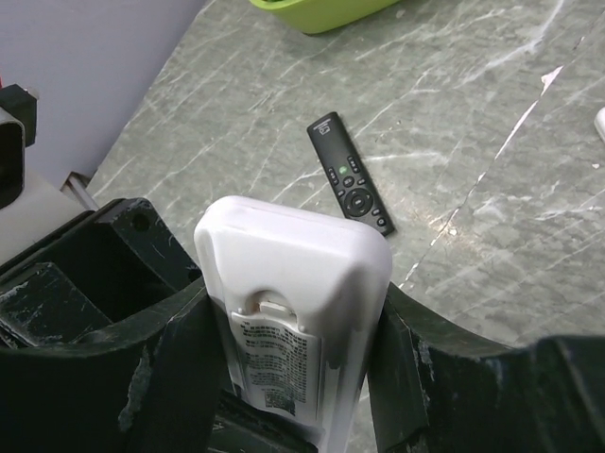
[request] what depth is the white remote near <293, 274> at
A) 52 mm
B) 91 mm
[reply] B)
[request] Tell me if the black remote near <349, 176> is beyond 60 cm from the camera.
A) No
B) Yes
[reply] A)
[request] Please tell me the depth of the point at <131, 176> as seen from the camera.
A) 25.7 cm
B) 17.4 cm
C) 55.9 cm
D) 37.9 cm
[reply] C)
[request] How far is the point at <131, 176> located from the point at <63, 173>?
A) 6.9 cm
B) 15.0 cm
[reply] B)
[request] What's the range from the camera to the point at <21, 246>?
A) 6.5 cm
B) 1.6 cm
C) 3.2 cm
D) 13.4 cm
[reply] D)
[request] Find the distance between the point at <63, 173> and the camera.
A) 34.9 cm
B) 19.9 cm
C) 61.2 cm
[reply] C)
